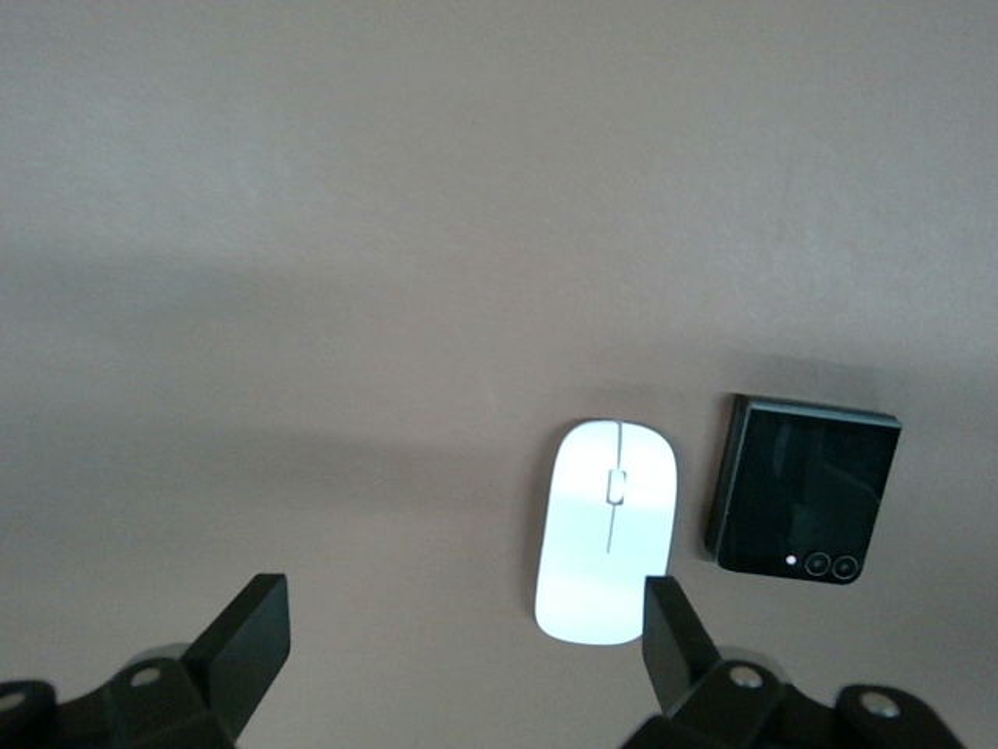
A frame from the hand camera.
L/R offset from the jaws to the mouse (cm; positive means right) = 5.6
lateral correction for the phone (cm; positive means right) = 14.8
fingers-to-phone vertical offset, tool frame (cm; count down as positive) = -0.3
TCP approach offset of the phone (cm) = 11.3
